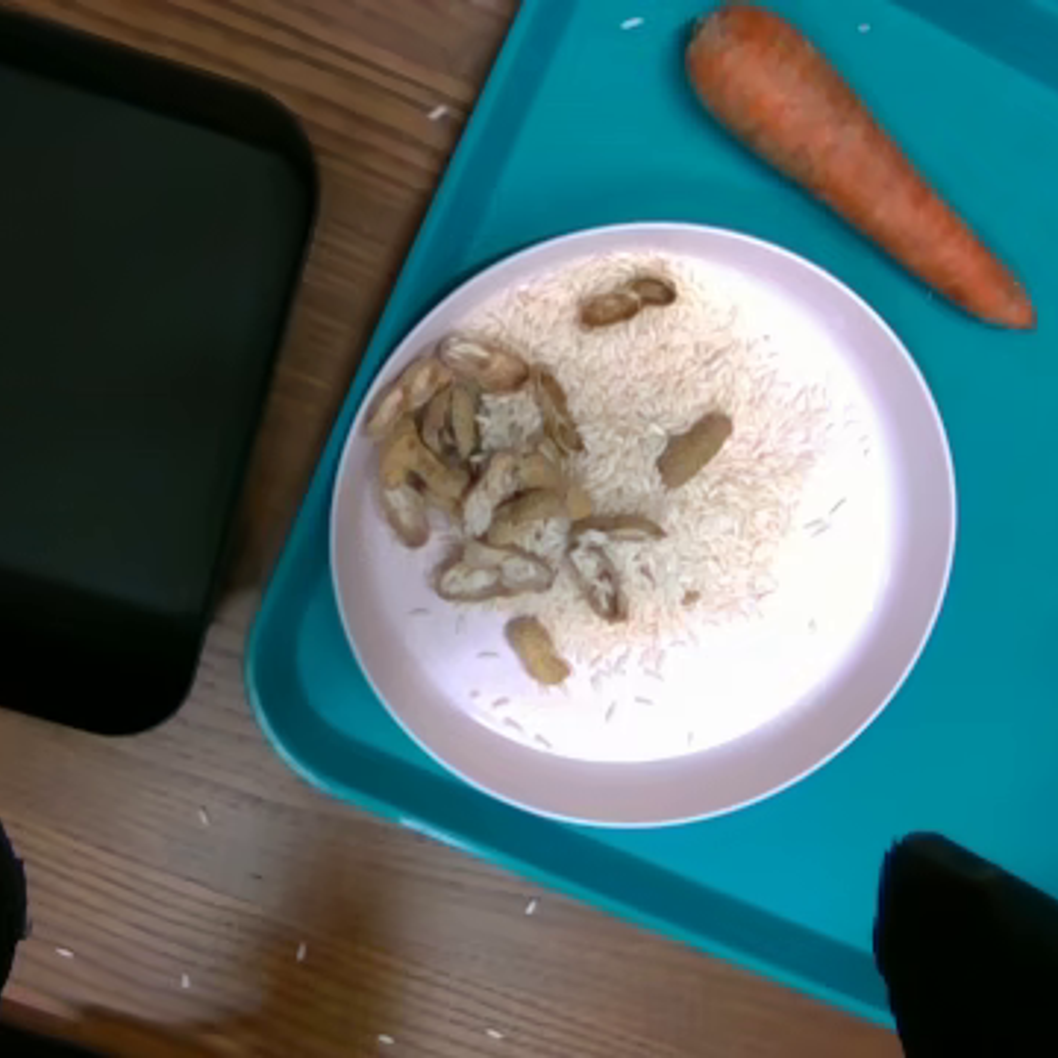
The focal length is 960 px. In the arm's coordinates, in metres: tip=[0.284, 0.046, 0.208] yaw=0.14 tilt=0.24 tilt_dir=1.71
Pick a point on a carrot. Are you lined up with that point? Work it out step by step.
Carrot: pixel (780, 98)
Spot straight below the gripper: (449, 505)
Gap right in the image ~ 0.085 m
Gap up in the image ~ 0.112 m
Image right, in the arm's axes = (cos(yaw), sin(yaw)) = (cos(0.14), sin(0.14)) = (0.990, 0.140)
Image up, in the arm's axes = (-sin(yaw), cos(yaw)) = (-0.140, 0.990)
Move = gap right * image right + gap up * image up = 0.085 * (0.990, 0.140) + 0.112 * (-0.140, 0.990) = (0.068, 0.123) m
Target = tip + move = (0.284, 0.046) + (0.068, 0.123) = (0.352, 0.169) m
Length of the move = sqrt(0.068**2 + 0.123**2) = 0.141 m
Lined up (within 0.02 m)? 0.141 >= 0.02, so no
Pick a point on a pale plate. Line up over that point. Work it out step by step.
Pale plate: pixel (780, 692)
Spot straight below the gripper: (449, 505)
Gap right in the image ~ 0.109 m
Gap up in the image ~ -0.063 m
Image right, in the arm's axes = (cos(yaw), sin(yaw)) = (cos(0.14), sin(0.14)) = (0.990, 0.140)
Image up, in the arm's axes = (-sin(yaw), cos(yaw)) = (-0.140, 0.990)
Move = gap right * image right + gap up * image up = 0.109 * (0.990, 0.140) + (-0.063) * (-0.140, 0.990) = (0.117, -0.047) m
Target = tip + move = (0.284, 0.046) + (0.117, -0.047) = (0.401, -0.001) m
Length of the move = sqrt(0.117**2 + (-0.047)**2) = 0.126 m
Lined up already (within 0.02 m)? 0.126 >= 0.02, so no
